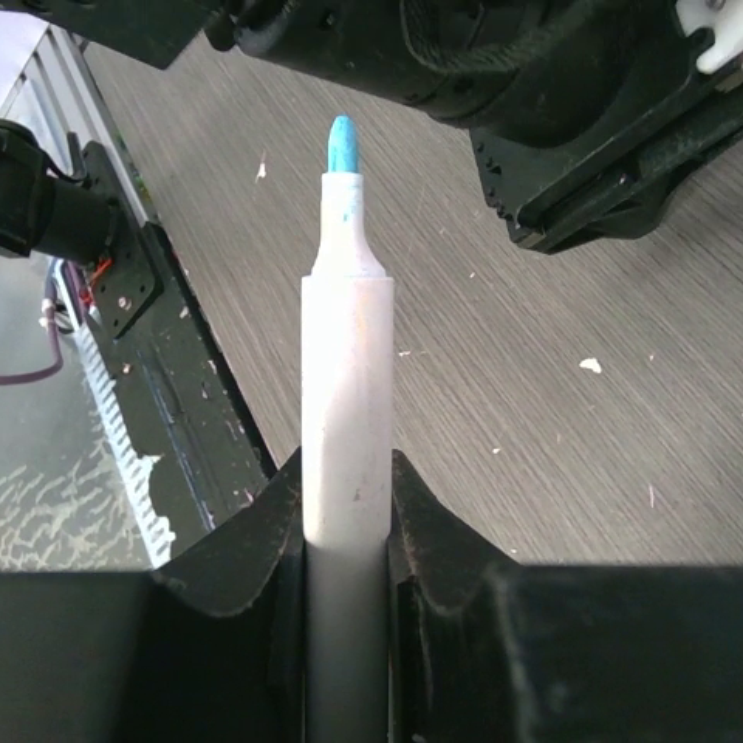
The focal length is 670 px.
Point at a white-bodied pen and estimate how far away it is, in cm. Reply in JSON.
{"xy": [347, 287], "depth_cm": 8.7}
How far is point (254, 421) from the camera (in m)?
0.444
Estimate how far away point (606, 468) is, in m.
0.304
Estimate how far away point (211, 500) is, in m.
0.457
